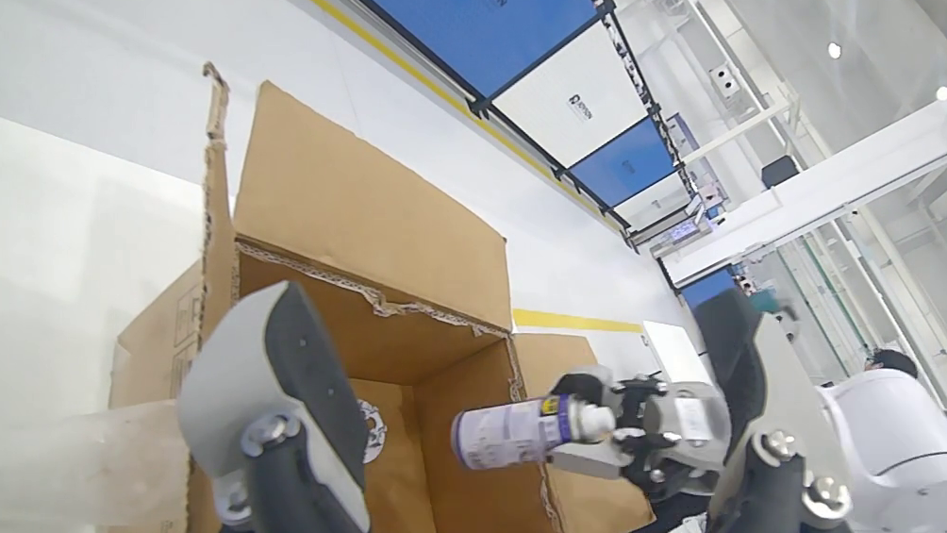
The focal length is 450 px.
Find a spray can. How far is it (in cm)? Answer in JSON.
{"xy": [516, 431], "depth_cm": 30.2}
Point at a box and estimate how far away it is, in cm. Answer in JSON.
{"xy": [403, 273], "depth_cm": 38.3}
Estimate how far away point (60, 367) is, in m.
0.285
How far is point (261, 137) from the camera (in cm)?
28.9
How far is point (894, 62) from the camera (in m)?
5.587
